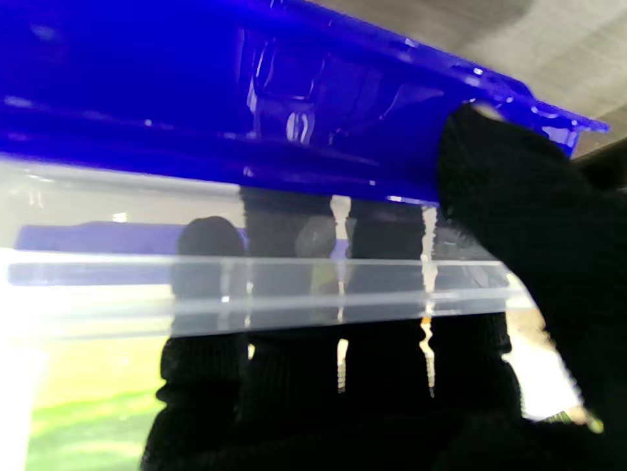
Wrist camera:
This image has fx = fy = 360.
**Question:** Depth-wise, which is further back, the spot at [408, 305] or the spot at [590, 106]?
**Answer:** spot at [590, 106]

**Question:** Give the depth of the spot at [21, 404] relative to the camera. Answer in metres. No need to be exact. Leave out the unit.
**Answer:** 0.31

**Question:** Which of the spot at [518, 66] and the spot at [142, 419] is at the front, depth-wise?
**Answer:** spot at [518, 66]

**Question:** Does the spot at [552, 46] lie beyond 0.045 m of the camera? True or false?
**Answer:** True.

**Question:** How far are the spot at [142, 419] and the spot at [505, 50] from each other? Answer in metres. No need to be exact. Leave out the unit.
**Answer:** 0.37

**Question:** I'd like to know the distance between the spot at [590, 106] and the spot at [408, 305]. Answer in metres. No need to be exact. Leave out the unit.
**Answer:** 0.10

**Question:** Taking depth into account, what's the distance between the spot at [21, 404] and the spot at [552, 46]? Answer in metres. No need to be exact. Leave out the unit.
**Answer:** 0.42

